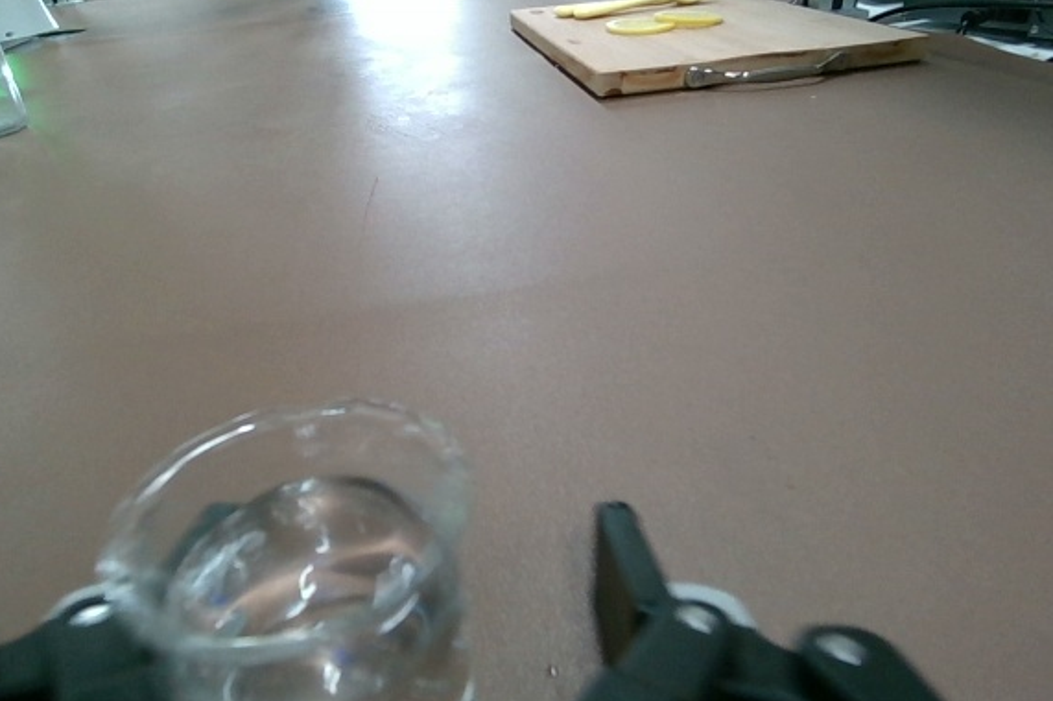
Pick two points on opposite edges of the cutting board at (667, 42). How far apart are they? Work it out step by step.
Physical size ≈ 25.4 cm
Edges: (542, 54), (872, 24)
Size in the image = √((872 - 542)² + (54 - 24)²) = 331 px
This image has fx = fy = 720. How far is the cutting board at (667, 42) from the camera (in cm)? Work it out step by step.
Depth = focal length × physical size / size in the image = 720 × 25.4 / 331 = 55.3 cm
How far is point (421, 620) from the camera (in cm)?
13.7
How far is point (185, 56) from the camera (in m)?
0.810
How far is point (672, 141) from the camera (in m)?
0.396
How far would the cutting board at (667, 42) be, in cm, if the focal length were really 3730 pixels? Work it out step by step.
Depth = focal length × physical size / size in the image = 3730 × 25.4 / 331 = 286.2 cm
